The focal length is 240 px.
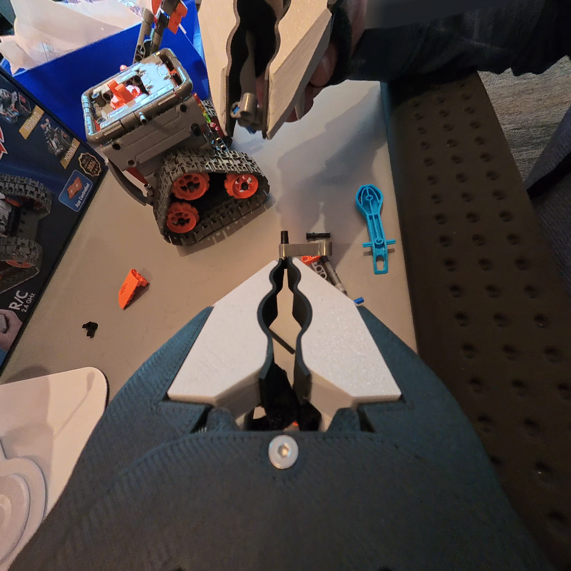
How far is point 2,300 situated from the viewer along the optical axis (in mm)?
267

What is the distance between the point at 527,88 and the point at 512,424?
1.883m

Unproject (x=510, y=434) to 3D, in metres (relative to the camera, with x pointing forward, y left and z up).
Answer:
(0.143, -0.134, -0.089)

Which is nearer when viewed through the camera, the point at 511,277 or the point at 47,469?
the point at 511,277

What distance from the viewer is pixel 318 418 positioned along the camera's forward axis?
18.1 cm

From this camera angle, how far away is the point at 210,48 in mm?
121

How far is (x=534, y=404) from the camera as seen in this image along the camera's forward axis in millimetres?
146

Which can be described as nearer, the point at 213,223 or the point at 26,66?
the point at 213,223

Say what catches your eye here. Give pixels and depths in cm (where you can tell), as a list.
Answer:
- tracked model (185,173): 21.3 cm
- orange wedge (131,287): 25.9 cm
- black pin (318,235)
- short grey beam (306,248): 14.4 cm
- black dotted mat (478,247): 18.7 cm

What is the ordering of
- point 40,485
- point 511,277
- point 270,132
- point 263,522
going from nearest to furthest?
point 263,522
point 270,132
point 511,277
point 40,485

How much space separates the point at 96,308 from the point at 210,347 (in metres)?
0.277

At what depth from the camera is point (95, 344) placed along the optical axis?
257mm

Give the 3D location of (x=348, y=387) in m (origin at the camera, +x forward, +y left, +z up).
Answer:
(0.066, -0.017, -0.028)

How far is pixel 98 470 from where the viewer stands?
0.163 feet

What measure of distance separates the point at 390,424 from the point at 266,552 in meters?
0.035

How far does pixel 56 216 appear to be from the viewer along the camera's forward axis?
310 mm

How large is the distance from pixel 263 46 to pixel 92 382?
1.040 ft

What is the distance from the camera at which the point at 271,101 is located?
116 millimetres
